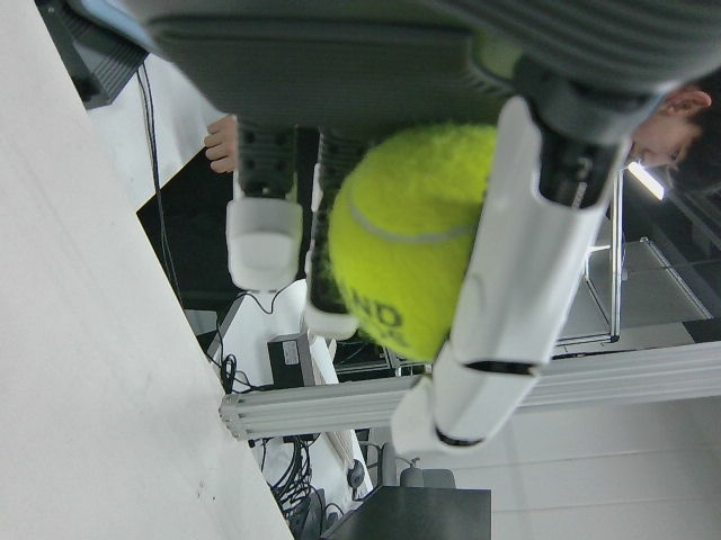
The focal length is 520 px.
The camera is 360 mm above the table.
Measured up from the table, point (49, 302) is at 0 mm.
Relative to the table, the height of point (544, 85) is 373 mm.
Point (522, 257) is 368 mm above the table.
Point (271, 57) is 335 mm above the table.
